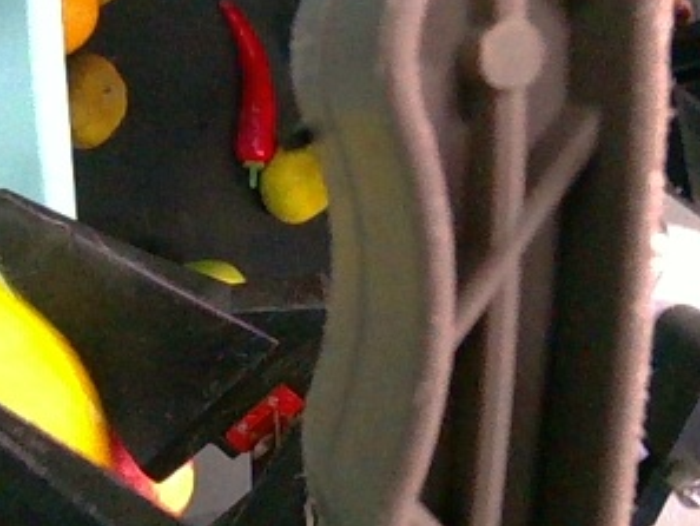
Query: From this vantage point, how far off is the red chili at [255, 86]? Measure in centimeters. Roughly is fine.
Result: Roughly 79 centimeters
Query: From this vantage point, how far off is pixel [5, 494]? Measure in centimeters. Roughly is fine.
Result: Roughly 10 centimeters
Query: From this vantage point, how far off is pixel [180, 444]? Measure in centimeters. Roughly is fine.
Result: Roughly 17 centimeters
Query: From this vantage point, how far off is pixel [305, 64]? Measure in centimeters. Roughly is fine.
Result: Roughly 6 centimeters
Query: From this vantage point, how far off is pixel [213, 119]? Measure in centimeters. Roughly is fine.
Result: Roughly 75 centimeters
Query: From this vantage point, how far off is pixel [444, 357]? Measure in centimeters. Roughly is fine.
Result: Roughly 6 centimeters
